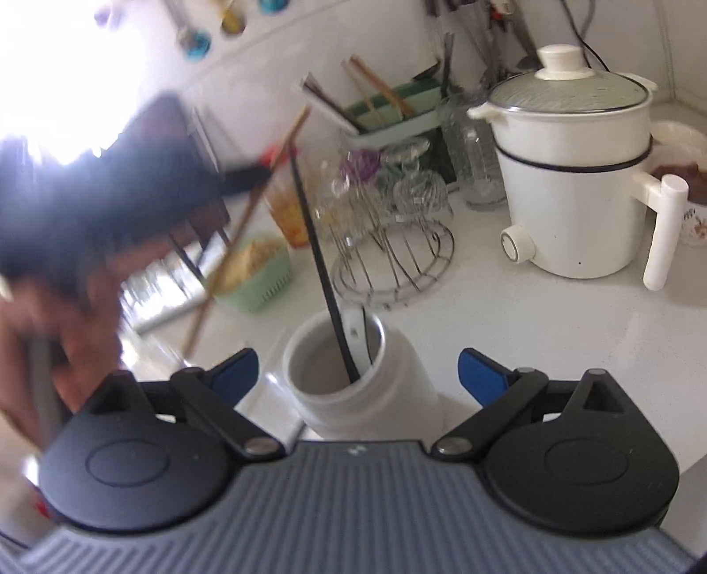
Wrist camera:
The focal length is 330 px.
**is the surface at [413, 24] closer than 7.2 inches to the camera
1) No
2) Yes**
1

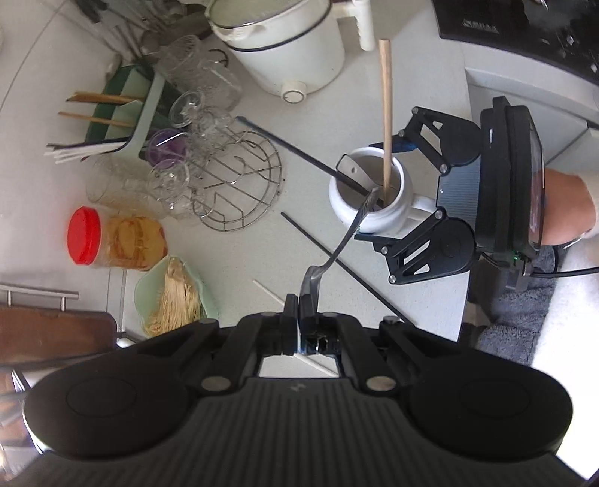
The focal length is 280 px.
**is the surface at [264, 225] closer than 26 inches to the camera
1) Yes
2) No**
1

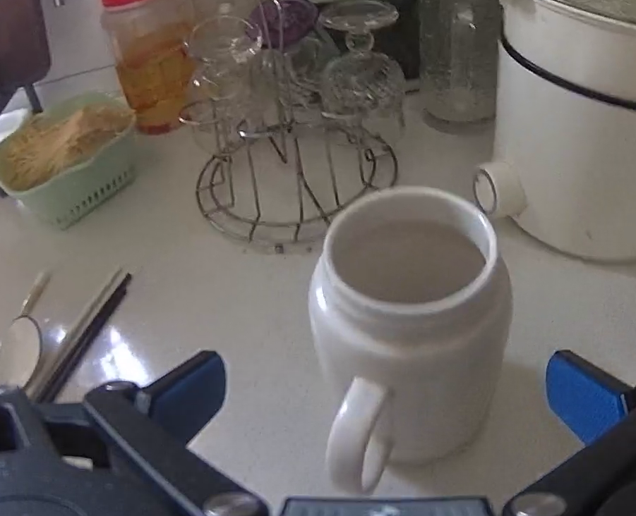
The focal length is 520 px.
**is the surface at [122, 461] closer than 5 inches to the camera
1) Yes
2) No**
1

